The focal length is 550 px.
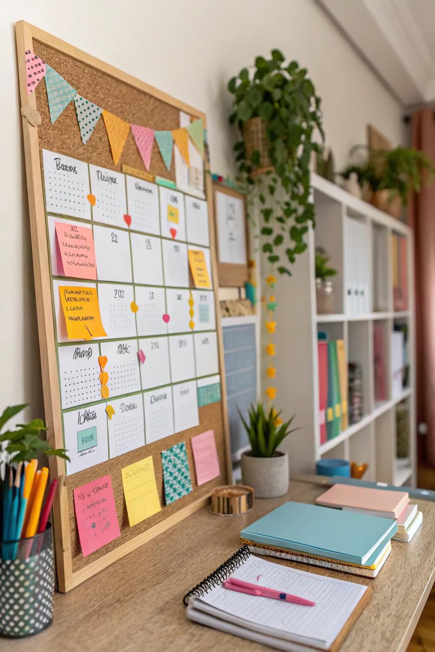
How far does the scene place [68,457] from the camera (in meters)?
0.81

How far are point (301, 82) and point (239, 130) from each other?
0.22 m

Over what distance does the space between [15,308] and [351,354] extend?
158 centimetres

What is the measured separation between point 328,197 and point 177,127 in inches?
28.6

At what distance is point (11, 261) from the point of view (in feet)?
3.10

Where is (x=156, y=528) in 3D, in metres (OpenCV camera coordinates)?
(-0.13, 0.42, 1.15)

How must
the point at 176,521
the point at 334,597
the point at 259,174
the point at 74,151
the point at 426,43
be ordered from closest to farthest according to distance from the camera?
the point at 334,597 < the point at 74,151 < the point at 176,521 < the point at 259,174 < the point at 426,43

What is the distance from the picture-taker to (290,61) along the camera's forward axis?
1.97 m

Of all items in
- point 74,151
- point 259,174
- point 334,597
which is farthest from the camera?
point 259,174

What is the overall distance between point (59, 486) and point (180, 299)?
536mm

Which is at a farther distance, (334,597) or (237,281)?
(237,281)

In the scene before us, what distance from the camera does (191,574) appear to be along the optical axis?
0.97 m

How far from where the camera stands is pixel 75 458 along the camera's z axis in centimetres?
98

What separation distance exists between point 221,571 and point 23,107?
33.6 inches

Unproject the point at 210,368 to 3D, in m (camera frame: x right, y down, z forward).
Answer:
(-0.02, 0.11, 1.41)

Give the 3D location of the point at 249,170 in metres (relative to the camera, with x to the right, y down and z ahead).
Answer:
(0.09, -0.45, 1.61)

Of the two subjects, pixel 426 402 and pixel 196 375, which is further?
pixel 426 402

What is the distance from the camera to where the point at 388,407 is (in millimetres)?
2406

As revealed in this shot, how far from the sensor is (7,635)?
2.59ft

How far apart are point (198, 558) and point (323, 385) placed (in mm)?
893

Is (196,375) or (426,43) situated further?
(426,43)

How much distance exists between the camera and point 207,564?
1.01 m

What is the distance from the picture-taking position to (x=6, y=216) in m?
0.94
